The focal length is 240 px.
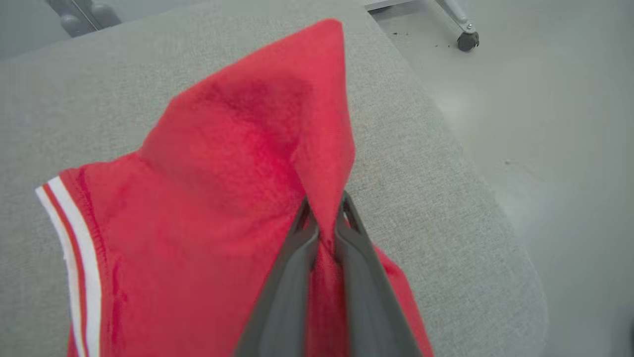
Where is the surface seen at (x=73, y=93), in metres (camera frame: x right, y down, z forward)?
(-0.248, -0.085, 0.237)

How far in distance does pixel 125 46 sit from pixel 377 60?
282 mm

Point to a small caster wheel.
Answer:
(467, 41)

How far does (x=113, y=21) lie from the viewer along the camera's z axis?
1.732 ft

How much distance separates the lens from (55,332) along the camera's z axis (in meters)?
0.157

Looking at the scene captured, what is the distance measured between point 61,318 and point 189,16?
323 millimetres

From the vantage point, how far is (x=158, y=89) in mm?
240

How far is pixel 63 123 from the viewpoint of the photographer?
0.223 meters

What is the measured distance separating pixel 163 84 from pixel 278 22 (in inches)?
5.87

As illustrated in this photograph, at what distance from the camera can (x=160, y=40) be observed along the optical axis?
27.1 cm

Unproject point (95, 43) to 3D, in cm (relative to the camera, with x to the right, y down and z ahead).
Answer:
(-25.7, -15.5, 27.0)

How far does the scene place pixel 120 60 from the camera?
0.845 feet

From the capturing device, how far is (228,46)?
26.8 centimetres

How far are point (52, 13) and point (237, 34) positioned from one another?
0.534m

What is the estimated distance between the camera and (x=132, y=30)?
0.279 metres

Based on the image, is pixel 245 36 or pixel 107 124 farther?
pixel 245 36

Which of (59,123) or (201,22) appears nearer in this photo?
(59,123)
